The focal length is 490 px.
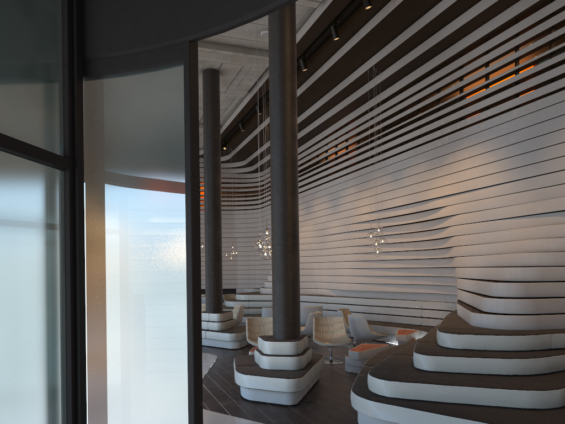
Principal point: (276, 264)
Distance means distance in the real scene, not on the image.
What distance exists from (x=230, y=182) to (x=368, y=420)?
15.2 m

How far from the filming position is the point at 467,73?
8.15 m

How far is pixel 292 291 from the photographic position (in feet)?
20.9

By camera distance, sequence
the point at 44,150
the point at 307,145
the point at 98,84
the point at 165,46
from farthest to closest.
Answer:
the point at 307,145 → the point at 98,84 → the point at 165,46 → the point at 44,150

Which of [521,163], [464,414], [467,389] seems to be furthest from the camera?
[521,163]

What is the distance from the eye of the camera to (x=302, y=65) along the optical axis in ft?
32.8

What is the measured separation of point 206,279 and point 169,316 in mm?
8869

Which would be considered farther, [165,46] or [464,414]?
[464,414]

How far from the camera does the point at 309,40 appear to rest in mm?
9184

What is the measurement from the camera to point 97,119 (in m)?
1.88

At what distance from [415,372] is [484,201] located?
153 inches

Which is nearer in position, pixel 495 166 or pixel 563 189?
pixel 563 189

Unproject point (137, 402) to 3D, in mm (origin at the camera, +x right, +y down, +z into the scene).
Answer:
(-526, 520, 1832)

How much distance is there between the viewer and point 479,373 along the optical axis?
4.85m

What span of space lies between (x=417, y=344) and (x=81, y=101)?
4.82 m

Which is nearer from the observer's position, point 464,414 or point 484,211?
point 464,414

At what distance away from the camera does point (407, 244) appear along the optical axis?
10238 millimetres

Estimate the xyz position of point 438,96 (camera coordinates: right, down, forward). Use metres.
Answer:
(2.92, -3.03, 8.80)

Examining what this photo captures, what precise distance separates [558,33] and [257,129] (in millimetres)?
9419

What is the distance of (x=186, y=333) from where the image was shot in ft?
5.75

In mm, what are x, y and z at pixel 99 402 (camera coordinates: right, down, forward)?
(-683, 530, 1874)

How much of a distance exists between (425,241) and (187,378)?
28.6 feet

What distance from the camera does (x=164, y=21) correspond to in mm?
1748
